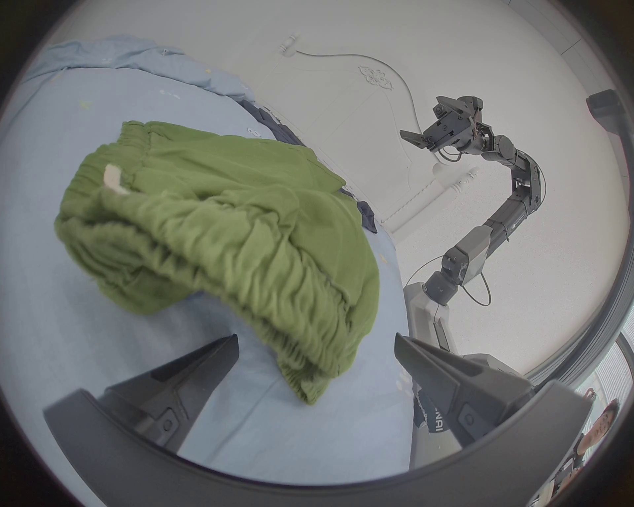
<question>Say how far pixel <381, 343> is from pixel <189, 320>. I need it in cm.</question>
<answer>~20.9 centimeters</answer>
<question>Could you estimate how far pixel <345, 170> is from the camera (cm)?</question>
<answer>~84.1 centimeters</answer>
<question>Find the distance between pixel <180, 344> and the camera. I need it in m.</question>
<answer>~0.067 meters</answer>
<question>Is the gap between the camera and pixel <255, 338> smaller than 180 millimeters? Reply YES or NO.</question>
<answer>YES</answer>
